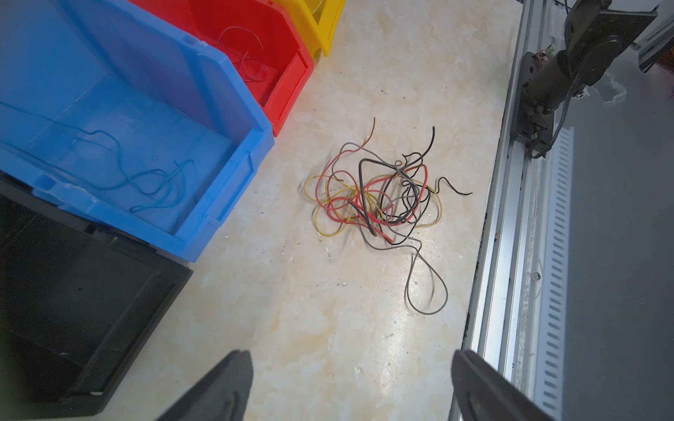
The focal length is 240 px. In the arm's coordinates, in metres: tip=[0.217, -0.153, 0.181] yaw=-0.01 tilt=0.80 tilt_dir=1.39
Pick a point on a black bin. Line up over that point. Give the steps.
Black bin: at (92, 292)
Going straight down, the gripper lands at: (318, 325)
Error right in the image ≈ -0.216 m
Error up in the image ≈ 0.031 m
Image right, in the arm's axes = (cos(yaw), sin(yaw)) = (cos(-0.01), sin(-0.01)) = (1.000, -0.010)
Image up, in the arm's axes = (-sin(yaw), cos(yaw)) = (0.010, 1.000)
Move = error right * image right + error up * image up = -0.216 * (1.000, -0.010) + 0.031 * (0.010, 1.000) = (-0.216, 0.033) m
Goal = tip + move = (0.217, -0.153) + (-0.216, 0.033) = (0.001, -0.120) m
Distance to move = sqrt((-0.216)^2 + 0.033^2) = 0.219 m
Lined up before moving (within 0.02 m)? 0.219 >= 0.02, so no
